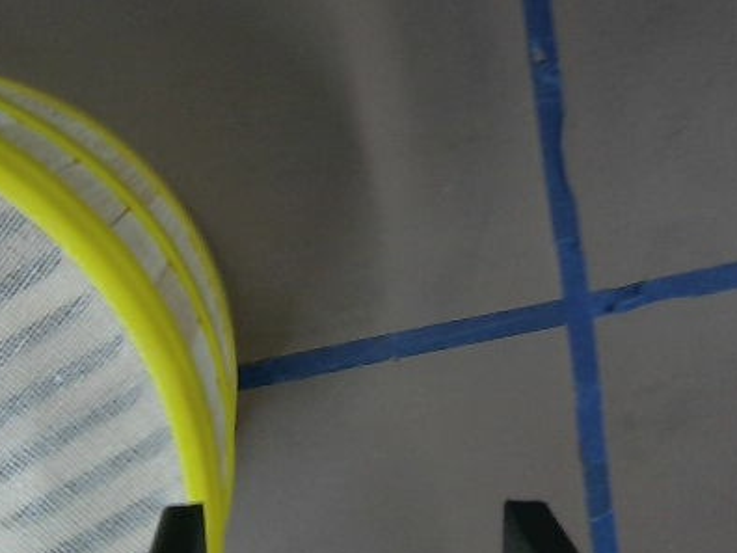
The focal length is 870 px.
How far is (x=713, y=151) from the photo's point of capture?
1.049ft

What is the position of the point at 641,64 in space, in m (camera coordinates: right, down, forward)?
(0.095, -0.074, 0.309)

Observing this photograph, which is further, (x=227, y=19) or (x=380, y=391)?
(x=380, y=391)

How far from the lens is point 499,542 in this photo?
0.34 meters

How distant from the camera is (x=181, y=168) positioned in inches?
11.66

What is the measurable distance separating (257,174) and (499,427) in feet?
0.43

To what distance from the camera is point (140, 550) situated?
0.763ft

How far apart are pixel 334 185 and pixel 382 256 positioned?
31 millimetres

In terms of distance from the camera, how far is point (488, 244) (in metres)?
0.32

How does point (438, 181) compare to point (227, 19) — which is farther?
point (438, 181)

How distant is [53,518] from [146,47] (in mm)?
154

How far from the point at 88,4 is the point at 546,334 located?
200 mm

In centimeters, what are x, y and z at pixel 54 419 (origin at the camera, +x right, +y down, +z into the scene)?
(-8.2, 3.7, 22.1)

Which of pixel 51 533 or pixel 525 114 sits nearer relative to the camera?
pixel 51 533

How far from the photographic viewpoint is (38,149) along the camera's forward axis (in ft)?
0.64

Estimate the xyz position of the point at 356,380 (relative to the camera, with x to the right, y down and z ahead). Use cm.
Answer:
(-0.5, 3.8, 32.2)

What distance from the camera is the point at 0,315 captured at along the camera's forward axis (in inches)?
8.39

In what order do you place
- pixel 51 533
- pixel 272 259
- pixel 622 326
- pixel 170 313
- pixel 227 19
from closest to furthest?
pixel 170 313 → pixel 51 533 → pixel 227 19 → pixel 272 259 → pixel 622 326

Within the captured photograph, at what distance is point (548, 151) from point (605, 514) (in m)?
0.14

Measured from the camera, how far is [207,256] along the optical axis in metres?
0.29

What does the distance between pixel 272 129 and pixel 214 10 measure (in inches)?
1.76

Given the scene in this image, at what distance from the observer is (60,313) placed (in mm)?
214

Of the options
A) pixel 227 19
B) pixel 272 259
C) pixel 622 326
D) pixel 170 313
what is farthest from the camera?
pixel 622 326
